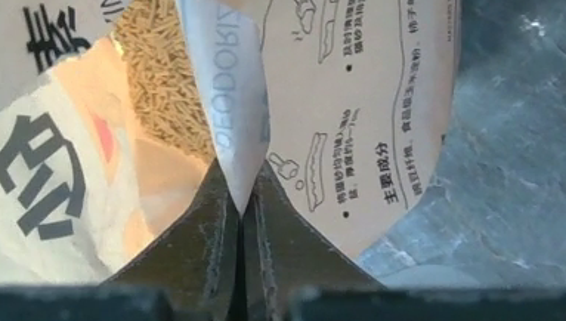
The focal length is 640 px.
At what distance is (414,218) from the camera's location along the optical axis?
296 millimetres

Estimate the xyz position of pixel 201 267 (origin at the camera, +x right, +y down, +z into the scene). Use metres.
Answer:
(-0.011, 0.014, 0.085)

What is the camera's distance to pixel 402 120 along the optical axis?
0.607ft

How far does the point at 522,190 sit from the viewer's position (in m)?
0.267

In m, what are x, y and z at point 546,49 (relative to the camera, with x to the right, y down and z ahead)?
(0.097, -0.041, 0.238)

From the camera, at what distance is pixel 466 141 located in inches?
10.56

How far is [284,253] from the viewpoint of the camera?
9.0 centimetres

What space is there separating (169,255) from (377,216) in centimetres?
10.8

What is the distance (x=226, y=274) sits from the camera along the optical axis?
84 millimetres

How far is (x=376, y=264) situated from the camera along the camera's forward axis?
12.51 inches

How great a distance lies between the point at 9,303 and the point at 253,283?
4.9 cm

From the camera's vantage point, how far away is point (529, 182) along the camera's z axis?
26.4 centimetres

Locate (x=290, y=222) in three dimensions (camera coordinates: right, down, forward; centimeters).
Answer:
(0.1, 1.0, 10.3)

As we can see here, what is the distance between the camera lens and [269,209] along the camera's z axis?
10.9 centimetres
